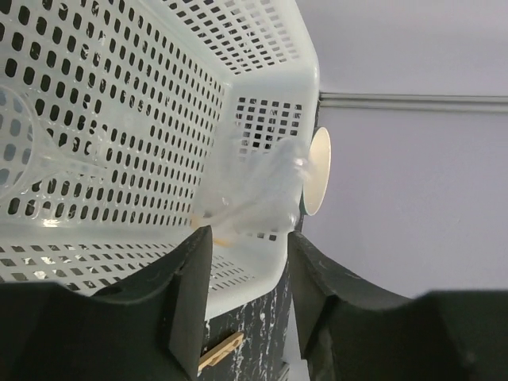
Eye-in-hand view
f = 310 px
If the white basket at 154,73 were pushed to the right in the image, would it end up nearer the photo's centre? Answer: yes
Of the two sideways gaps around the white basket at 154,73, is the gap to the left border the larger one? Answer: no
